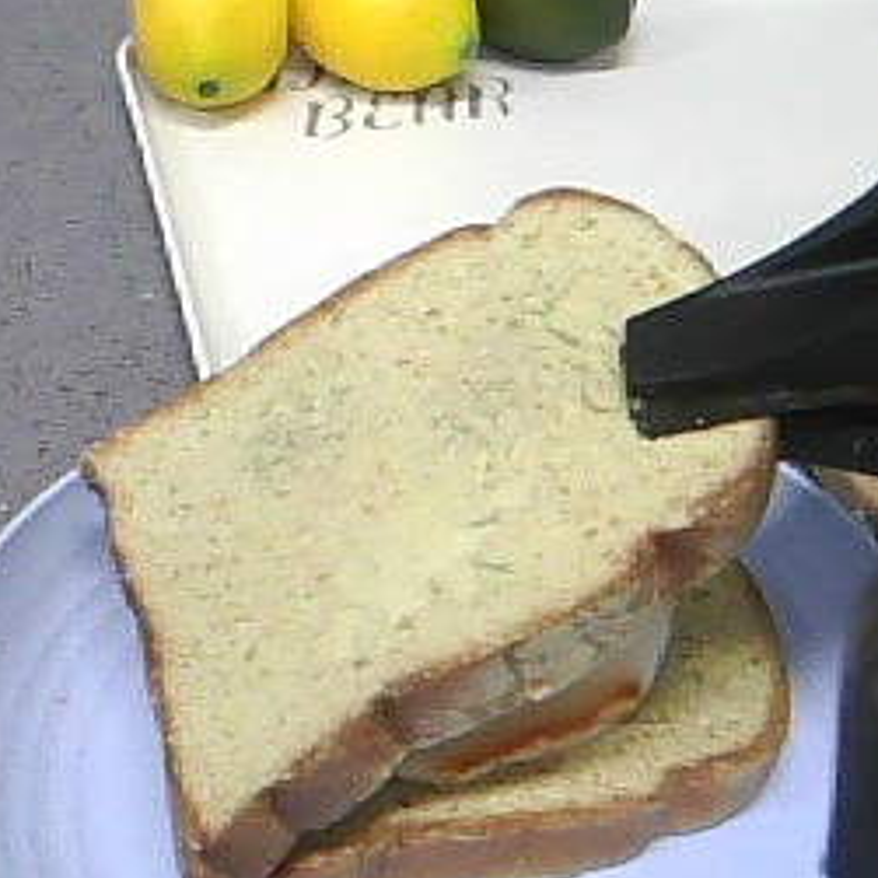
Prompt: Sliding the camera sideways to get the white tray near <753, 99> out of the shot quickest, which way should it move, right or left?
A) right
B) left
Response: B

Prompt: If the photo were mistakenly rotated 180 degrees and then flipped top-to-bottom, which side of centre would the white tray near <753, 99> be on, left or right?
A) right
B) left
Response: B

